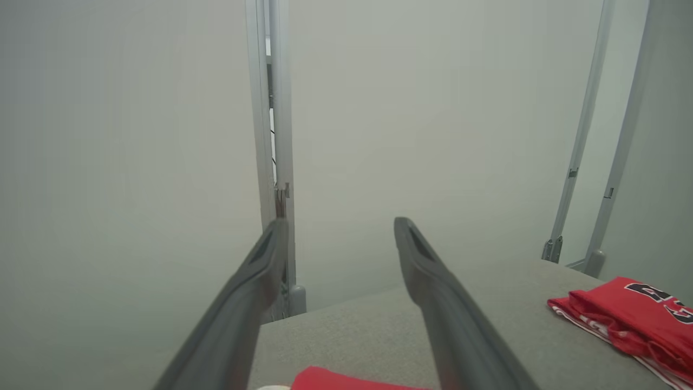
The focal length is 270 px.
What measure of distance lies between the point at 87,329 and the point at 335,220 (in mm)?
552

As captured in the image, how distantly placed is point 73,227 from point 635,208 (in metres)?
1.39

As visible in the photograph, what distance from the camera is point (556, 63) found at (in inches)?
30.03

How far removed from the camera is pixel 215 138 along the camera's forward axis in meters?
0.50

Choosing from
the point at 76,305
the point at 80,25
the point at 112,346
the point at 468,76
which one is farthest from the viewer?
the point at 468,76

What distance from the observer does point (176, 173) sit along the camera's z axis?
1.608 feet

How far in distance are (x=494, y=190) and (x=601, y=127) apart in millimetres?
446

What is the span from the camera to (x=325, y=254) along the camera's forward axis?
676 millimetres

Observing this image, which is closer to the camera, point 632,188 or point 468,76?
point 468,76

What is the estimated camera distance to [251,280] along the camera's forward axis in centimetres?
7.4

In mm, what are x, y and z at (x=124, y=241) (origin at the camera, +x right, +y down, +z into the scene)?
(-414, 66, 486)

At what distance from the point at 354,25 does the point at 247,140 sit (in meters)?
0.32

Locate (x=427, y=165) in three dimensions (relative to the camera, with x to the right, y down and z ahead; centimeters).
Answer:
(21.8, -10.9, 70.6)

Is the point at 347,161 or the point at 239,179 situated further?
the point at 347,161

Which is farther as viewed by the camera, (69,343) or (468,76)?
(468,76)

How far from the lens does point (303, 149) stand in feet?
1.90

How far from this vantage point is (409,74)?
2.017ft

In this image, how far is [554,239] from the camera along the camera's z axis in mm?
995

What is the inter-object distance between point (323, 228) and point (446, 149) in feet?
1.28

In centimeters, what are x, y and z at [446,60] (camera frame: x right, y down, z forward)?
(24.5, -35.6, 63.8)

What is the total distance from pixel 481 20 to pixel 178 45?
672mm

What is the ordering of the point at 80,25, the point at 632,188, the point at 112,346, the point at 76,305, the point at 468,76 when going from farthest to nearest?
the point at 632,188 > the point at 468,76 > the point at 112,346 > the point at 76,305 > the point at 80,25

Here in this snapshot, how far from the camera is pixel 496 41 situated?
2.199 feet
